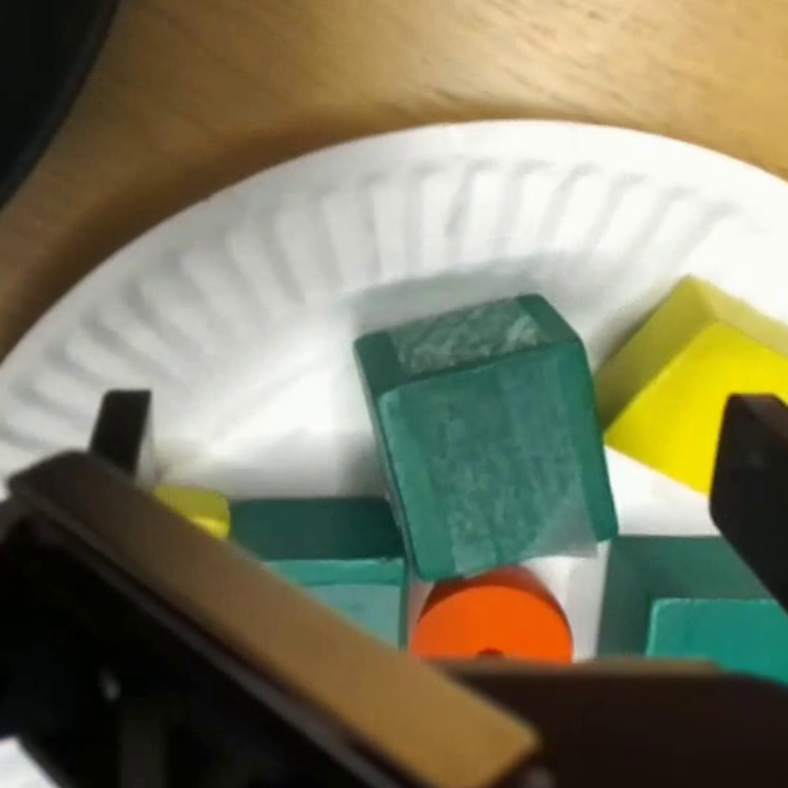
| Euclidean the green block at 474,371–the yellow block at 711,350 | 0.044 metres |
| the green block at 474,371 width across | 0.038 metres |
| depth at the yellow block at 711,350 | 0.186 metres |
